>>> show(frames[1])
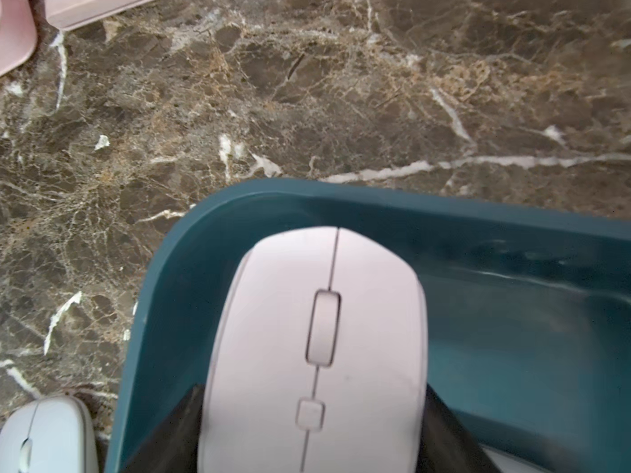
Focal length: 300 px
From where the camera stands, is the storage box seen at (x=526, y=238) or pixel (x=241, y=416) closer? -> Pixel (x=241, y=416).
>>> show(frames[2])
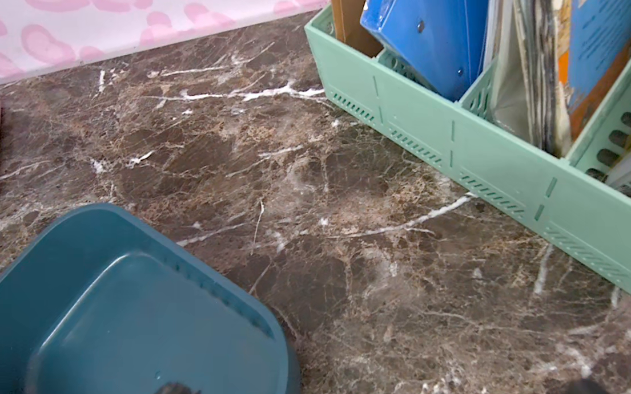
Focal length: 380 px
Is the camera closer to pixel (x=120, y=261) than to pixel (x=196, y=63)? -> Yes.
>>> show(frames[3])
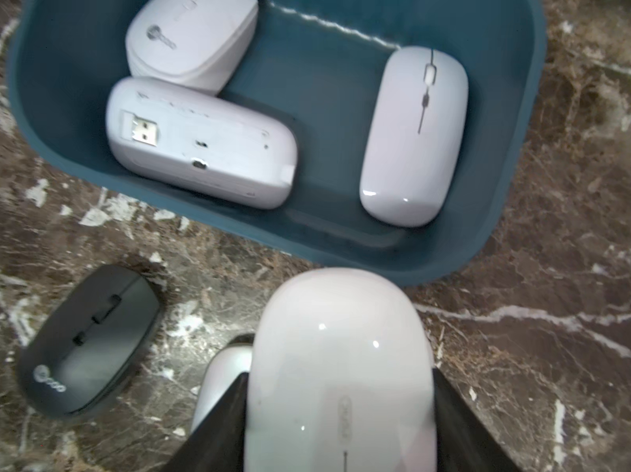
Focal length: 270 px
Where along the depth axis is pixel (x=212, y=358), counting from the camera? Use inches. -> Around 7.5 inches.
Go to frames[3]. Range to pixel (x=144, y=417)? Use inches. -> Around 7.6 inches.
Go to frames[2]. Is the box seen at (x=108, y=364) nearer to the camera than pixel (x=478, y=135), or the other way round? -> Pixel (x=478, y=135).
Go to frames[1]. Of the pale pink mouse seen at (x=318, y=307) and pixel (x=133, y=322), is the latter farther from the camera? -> Yes.
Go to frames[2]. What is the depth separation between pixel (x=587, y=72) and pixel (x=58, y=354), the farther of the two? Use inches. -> Around 4.7 inches.
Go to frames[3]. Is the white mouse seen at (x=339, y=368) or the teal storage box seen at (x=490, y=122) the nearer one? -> The white mouse.
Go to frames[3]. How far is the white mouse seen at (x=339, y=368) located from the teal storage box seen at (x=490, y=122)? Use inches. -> Around 5.9 inches.
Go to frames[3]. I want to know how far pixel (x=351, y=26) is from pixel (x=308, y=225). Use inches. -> Around 5.3 inches.
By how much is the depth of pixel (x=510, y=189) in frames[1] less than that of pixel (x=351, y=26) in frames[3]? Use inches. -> 1.0 inches.
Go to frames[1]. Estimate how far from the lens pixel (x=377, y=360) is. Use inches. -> Around 3.0 inches.
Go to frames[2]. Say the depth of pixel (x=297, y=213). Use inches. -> Around 14.4 inches.
